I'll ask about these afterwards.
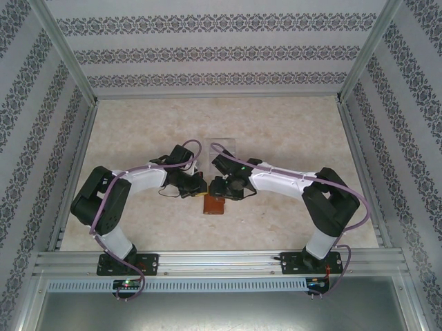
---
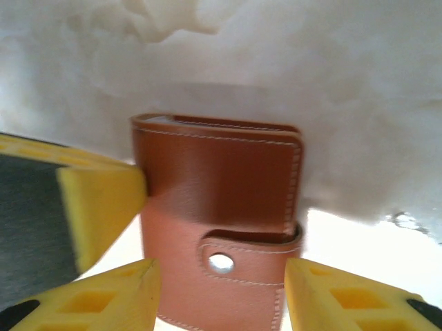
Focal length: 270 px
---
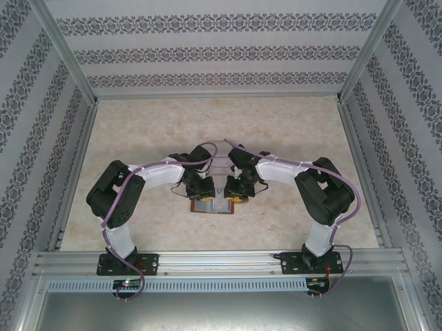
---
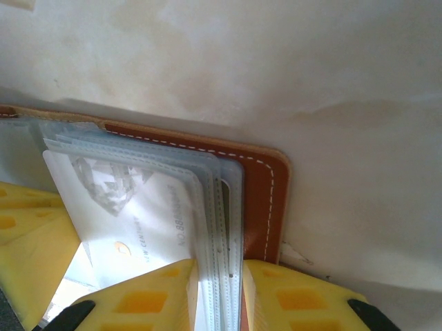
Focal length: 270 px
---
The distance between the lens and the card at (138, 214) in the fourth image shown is 4 inches.
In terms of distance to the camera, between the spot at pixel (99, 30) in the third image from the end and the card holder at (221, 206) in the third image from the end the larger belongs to the spot at pixel (99, 30) in the third image from the end.
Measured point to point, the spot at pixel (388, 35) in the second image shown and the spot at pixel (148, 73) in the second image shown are 4 inches apart.
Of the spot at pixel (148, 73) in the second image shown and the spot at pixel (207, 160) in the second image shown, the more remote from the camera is the spot at pixel (148, 73) in the second image shown.
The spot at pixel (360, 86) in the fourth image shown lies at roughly 2 inches from the camera.
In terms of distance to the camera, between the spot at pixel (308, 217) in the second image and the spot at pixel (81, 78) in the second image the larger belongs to the spot at pixel (81, 78) in the second image.
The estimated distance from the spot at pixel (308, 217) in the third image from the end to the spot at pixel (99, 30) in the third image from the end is 5 inches.
